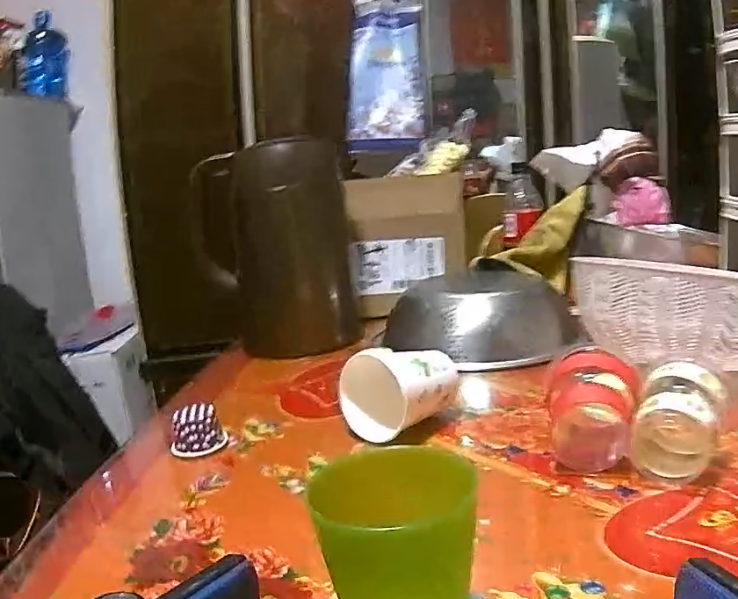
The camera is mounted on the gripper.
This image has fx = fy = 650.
what depth is the spot at pixel x=76, y=65 at
I need it in centimeters.
179.9 centimeters.
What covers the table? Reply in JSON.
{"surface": "table", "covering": "shiny orange floral covering"}
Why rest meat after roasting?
Resting lets the juices settle back into the meat, so less runs out when it is cut.
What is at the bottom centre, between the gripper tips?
It is a green cup.
What's the camera depth reading for the white paper cup at x=393, y=392? I need it in centimeters.
47.9 centimeters.
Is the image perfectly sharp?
No, it looks somewhat soft and smeared, with little fine detail.
